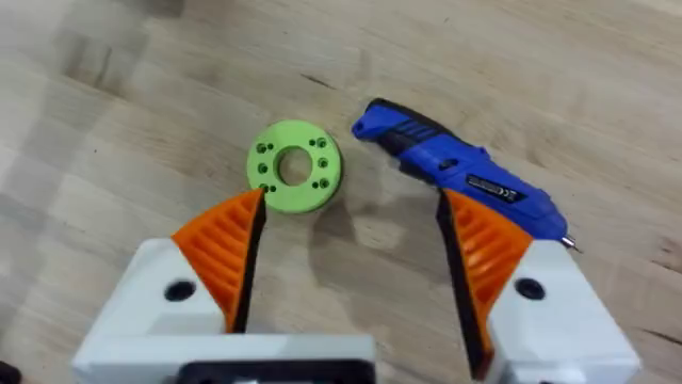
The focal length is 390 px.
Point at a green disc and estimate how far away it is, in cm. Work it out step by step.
Location: (288, 134)
Edge pixels: (262, 134), (327, 198)
Span in pixels = √((327 - 262)² + (198 - 134)²) = 91 px
Physical span ≈ 8.6 cm
Distance from the camera = focal length × physical span / span in pixels = 390 × 8.6 / 91 = 36.9 cm
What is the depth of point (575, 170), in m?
0.357
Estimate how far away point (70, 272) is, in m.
0.390
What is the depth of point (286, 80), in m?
0.383
